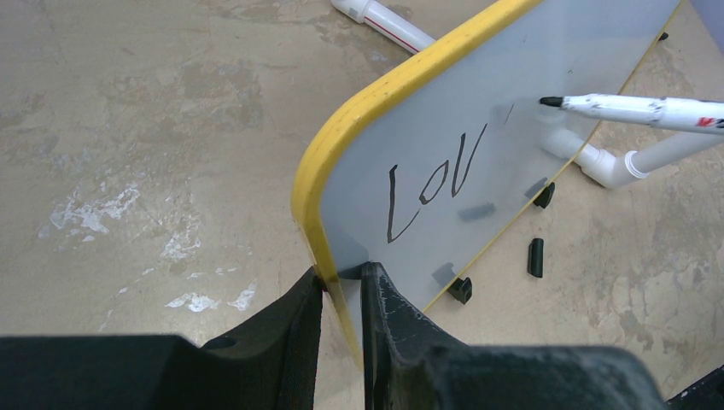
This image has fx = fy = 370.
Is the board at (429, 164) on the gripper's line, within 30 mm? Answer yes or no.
No.
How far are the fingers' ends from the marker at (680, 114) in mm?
123 mm.
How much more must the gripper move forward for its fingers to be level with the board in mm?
15 mm.
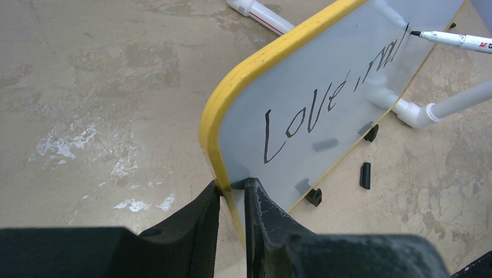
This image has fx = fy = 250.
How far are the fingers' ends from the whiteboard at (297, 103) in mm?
58 mm.
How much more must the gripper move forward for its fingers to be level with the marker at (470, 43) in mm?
101 mm.
